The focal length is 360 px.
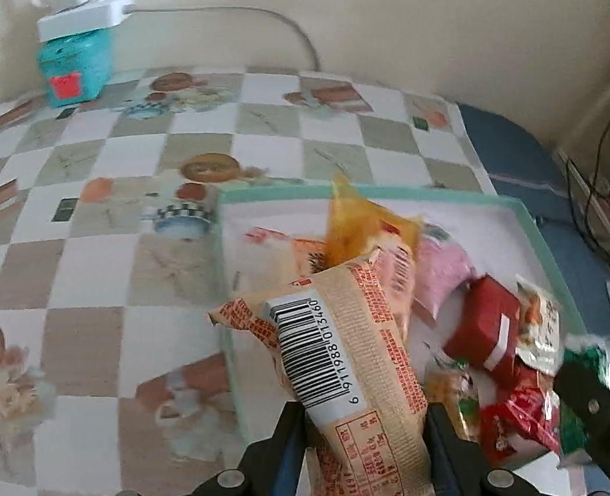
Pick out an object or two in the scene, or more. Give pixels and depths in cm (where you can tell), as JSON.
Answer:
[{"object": "teal-rimmed tray", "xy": [543, 247], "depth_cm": 28.8}, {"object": "barcode", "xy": [334, 354], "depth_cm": 9.6}, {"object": "white power strip", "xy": [86, 17]}, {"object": "checkered tablecloth", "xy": [43, 247]}]

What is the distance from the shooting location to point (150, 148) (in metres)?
0.31

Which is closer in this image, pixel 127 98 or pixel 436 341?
pixel 436 341

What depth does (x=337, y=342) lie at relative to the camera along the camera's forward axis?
0.320 feet

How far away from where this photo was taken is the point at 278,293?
4.25 inches

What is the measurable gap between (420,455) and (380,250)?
0.10m

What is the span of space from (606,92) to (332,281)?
0.60 meters

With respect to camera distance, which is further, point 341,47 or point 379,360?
point 341,47

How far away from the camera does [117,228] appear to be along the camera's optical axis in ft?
0.82

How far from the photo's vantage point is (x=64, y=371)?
18.3 cm

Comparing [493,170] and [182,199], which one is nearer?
[182,199]

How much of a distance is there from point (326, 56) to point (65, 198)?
0.34 meters

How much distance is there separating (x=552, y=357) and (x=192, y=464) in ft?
0.91

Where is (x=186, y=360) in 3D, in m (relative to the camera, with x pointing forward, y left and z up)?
(0.204, 0.075, -0.066)

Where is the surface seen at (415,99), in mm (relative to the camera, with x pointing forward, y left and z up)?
(424, -134, 200)

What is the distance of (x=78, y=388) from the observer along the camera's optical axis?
0.588 ft

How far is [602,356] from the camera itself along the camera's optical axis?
11.4cm

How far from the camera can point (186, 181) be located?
0.29m
